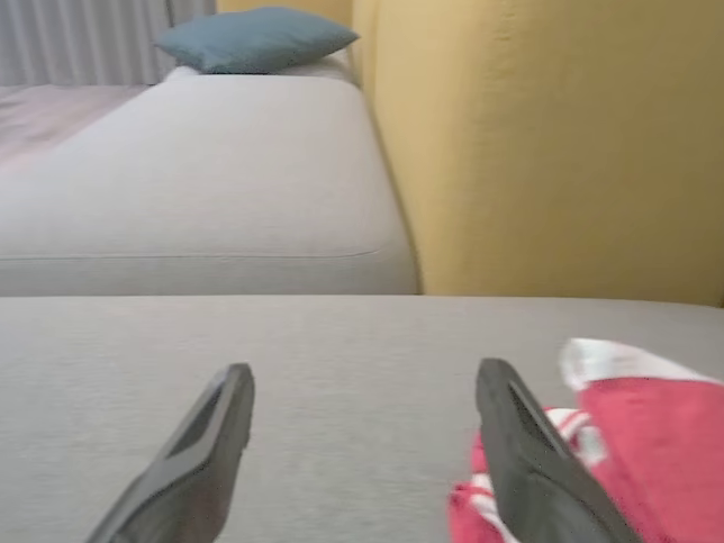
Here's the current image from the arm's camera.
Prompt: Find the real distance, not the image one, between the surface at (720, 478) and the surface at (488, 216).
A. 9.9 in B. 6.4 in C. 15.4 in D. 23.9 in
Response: C

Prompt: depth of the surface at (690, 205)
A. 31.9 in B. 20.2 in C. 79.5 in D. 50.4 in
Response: B

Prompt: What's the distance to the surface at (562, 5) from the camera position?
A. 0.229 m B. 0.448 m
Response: B

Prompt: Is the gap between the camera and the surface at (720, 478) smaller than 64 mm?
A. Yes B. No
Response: B

